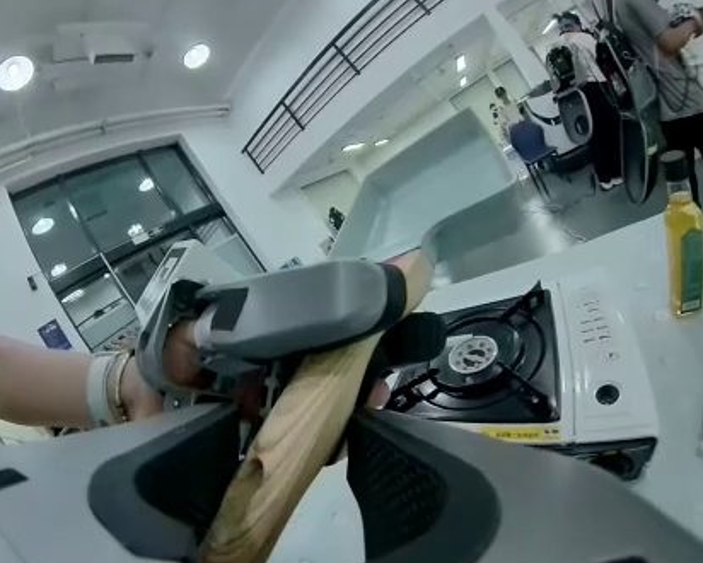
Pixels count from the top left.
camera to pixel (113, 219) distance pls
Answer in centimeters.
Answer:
Roughly 319.9 centimeters
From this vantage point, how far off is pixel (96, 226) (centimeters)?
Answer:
Roughly 294.4 centimeters
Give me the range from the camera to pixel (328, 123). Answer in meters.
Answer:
Roughly 4.320 meters
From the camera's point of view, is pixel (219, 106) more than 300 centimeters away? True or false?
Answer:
True
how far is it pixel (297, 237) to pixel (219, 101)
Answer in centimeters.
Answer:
Roughly 387.6 centimeters
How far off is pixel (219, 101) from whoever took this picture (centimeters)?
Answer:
Roughly 482.4 centimeters
